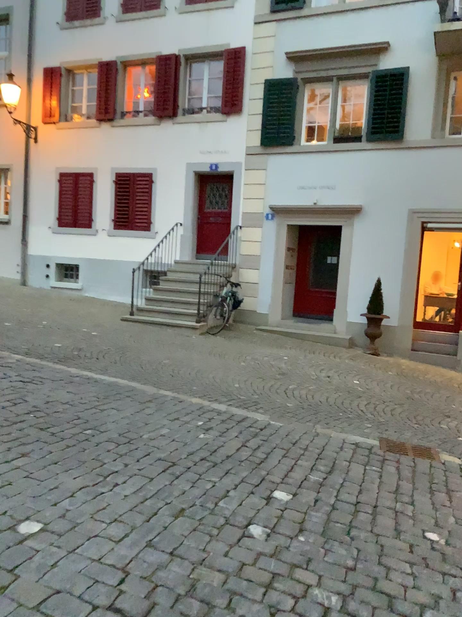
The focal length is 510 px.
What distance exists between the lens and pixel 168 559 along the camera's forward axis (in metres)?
2.39

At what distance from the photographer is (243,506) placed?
3.10 metres

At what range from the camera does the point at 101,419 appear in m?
4.39

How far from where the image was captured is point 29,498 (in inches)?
110

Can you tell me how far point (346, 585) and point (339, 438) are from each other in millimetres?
2544

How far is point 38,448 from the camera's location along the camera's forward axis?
3533mm

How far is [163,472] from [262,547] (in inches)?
40.9

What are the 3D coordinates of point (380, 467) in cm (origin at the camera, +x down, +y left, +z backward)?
(137, -124, -422)

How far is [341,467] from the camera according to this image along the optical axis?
161 inches

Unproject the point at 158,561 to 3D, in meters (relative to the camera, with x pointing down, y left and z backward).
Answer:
(1.20, 0.33, -2.36)

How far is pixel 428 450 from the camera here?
15.6ft

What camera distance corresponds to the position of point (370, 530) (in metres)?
3.01

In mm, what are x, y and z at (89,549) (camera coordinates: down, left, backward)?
(1151, 656, -2375)

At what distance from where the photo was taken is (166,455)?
379cm
